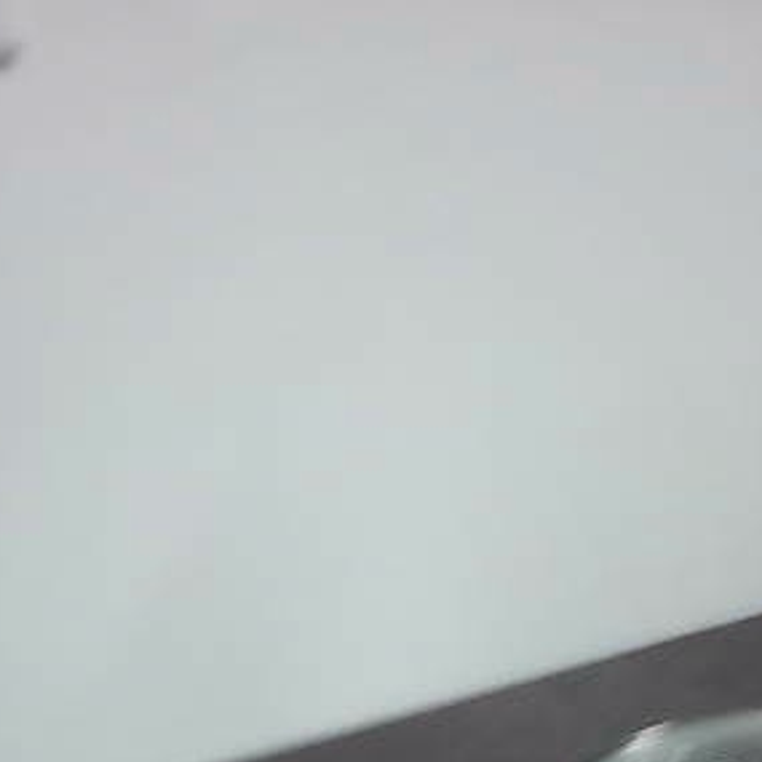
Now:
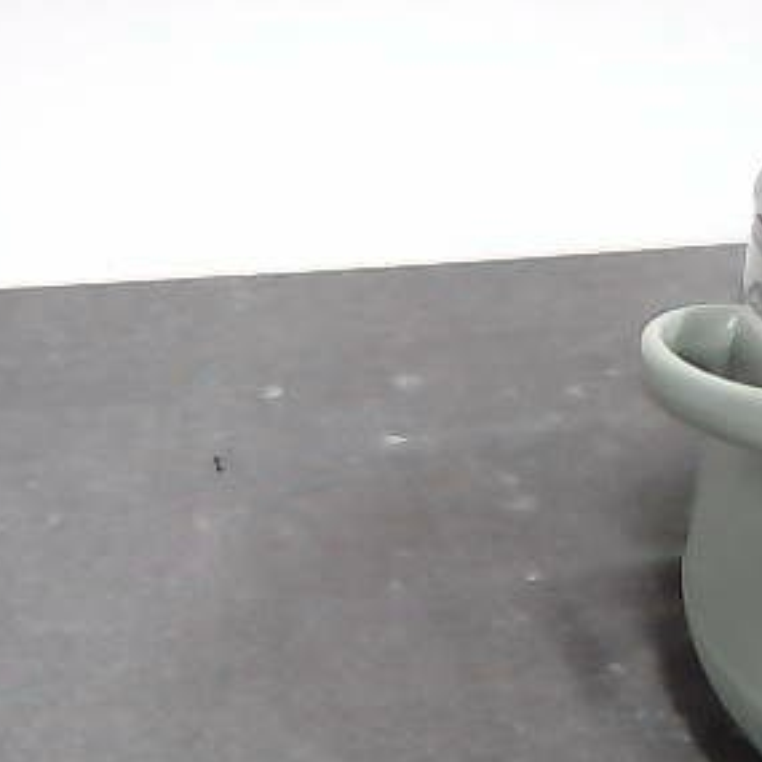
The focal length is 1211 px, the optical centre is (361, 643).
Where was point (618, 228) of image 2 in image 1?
[409, 696]
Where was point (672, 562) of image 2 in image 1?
out of view
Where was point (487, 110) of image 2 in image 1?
[278, 634]
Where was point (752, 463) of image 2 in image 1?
out of view
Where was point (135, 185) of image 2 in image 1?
out of view
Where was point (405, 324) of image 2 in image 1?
out of view
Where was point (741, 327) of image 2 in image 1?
out of view
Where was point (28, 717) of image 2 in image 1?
out of view
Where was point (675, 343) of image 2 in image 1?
out of view
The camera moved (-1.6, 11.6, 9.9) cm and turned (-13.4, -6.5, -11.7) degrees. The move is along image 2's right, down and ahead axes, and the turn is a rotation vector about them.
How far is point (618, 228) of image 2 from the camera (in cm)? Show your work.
Match in image 1: (409, 696)
Lens distortion: small
Without the rotation = (409, 696) rotated by (13.4, 6.5, 11.7) degrees = (567, 434)
Shift in y = 434 - 228 = 206 px
Pixels from centre = 434 - 643 = -209 px
Depth = (focal length · move down - pixels from centre · move ahead) / shift = (1211 · 11.6 - (-209) · 9.9) / 206 = (14047.6 - (-2069.1)) / 206 = 16116.7 / 206 = 78.2 cm
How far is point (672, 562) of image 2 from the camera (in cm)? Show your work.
Match in image 1: out of view, so can't triangulate
Estimated depth ≈ 43.4 cm
